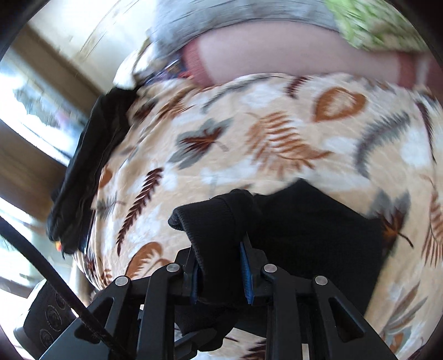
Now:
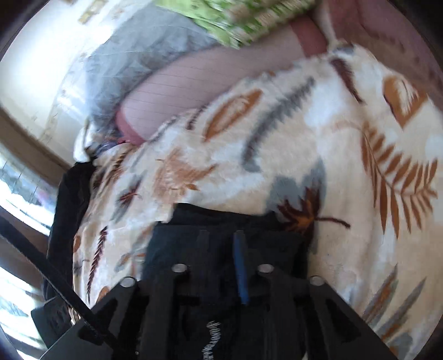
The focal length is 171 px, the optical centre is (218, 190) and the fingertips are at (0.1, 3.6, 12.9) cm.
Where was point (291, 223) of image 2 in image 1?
[383, 229]
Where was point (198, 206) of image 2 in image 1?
[315, 187]
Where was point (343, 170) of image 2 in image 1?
[419, 209]
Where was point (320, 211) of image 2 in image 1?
[401, 230]
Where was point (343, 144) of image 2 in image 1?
[423, 192]
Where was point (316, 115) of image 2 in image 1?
[409, 154]
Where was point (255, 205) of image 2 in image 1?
[362, 206]
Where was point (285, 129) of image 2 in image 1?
[387, 151]
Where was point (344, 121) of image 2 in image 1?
[428, 176]
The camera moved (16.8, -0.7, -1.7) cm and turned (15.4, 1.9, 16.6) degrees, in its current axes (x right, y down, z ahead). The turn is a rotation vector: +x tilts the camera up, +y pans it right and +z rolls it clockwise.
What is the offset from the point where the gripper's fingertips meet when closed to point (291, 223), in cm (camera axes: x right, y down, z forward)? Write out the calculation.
Match in image 1: (383, 229)
Lens distortion: too large to triangulate
Estimated depth ≈ 16.7 cm
Right of the camera ≈ 7.7 cm
Down from the camera ≈ 3.5 cm
Offset = (right, down, depth) - fingertips = (7.7, 3.5, 16.7) - (0.1, 3.6, 12.9) = (7.6, -0.1, 3.8) cm
If I closed now, would that point be between the fingertips? no
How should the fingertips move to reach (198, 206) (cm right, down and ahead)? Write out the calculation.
Match in image 1: (315, 187)
Lens distortion: too large to triangulate
Estimated depth ≈ 24.9 cm
Right of the camera = (x - centre x) * depth / focal length = (198 - 218) * 24.9 / 171 = -2.9 cm
Down from the camera = (y - centre y) * depth / focal length = (206 - 190) * 24.9 / 171 = 2.3 cm
Offset = (right, down, depth) - fingertips = (-2.9, 2.3, 24.9) - (0.1, 3.6, 12.9) = (-3.0, -1.3, 12.0) cm
If I closed now, would that point be between the fingertips? no
